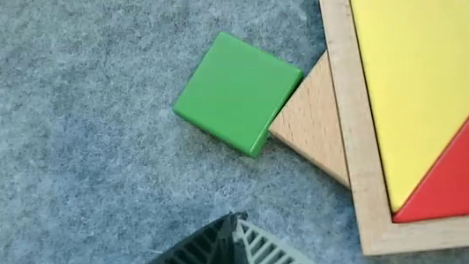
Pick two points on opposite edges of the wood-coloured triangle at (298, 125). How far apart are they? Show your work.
True span ≈ 2.4 cm
Opposite edges: (269, 130), (337, 119)
Apparent span = sqrt((337 - 269)^2 + (130 - 119)^2) = 69 px
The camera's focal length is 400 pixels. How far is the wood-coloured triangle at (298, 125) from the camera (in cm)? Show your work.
Depth = focal length * true span / apparent span = 400 * 2.4 / 69 = 13.9 cm
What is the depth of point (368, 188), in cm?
12.9
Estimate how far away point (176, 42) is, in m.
0.168
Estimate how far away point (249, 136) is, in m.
0.141
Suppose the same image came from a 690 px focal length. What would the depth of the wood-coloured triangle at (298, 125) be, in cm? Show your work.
Depth = focal length * true span / apparent span = 690 * 2.4 / 69 = 24.0 cm
